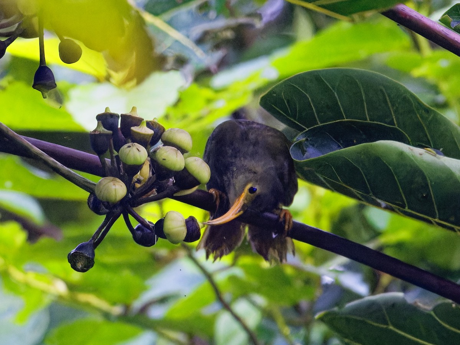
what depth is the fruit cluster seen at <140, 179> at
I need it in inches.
16.8 inches
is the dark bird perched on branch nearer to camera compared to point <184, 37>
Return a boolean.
True
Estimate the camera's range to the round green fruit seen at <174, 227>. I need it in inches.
16.4 inches
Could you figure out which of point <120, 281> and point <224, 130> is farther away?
Point <120, 281>
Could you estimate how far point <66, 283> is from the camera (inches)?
29.3 inches
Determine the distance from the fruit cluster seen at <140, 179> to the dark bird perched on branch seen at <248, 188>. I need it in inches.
4.7 inches
